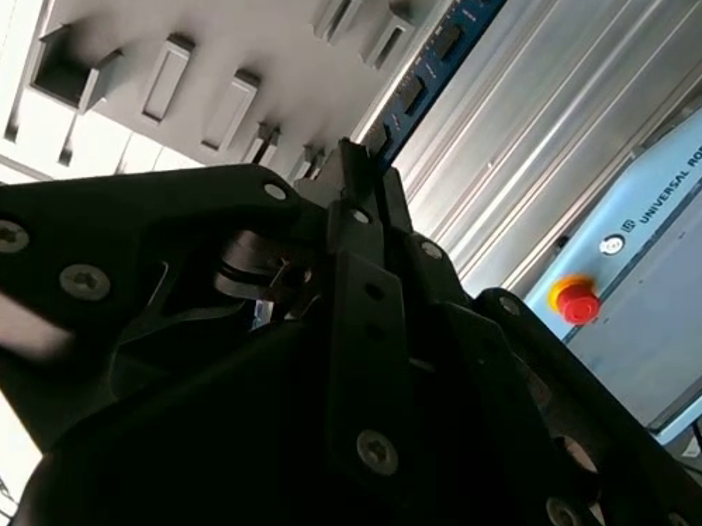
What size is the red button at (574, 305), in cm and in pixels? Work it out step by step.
Actual span ≈ 2.8 cm
Edges: (560, 313), (596, 295)
Apparent span = √((596 − 560)² + (313 − 295)²) = 40 px
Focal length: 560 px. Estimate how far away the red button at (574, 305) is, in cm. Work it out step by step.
Distance = focal length × actual span / apparent span = 560 × 2.8 / 40 = 39.2 cm
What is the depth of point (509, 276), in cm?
46.1
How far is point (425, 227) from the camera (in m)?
0.437
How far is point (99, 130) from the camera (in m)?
0.395
